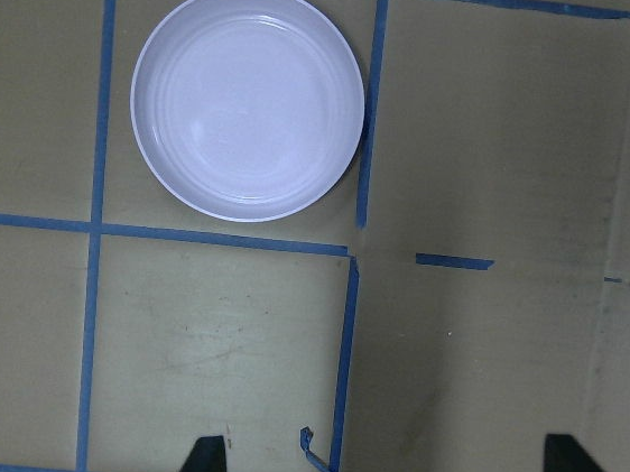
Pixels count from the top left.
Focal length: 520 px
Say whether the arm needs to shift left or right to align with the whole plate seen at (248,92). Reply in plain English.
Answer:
Left for the whole plate seen at (248,92).
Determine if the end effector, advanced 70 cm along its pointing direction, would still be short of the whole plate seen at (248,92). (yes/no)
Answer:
no
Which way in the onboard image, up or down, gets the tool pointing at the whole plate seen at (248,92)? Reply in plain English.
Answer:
Head up to aim at the whole plate seen at (248,92).
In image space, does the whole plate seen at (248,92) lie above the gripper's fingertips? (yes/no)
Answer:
Yes.
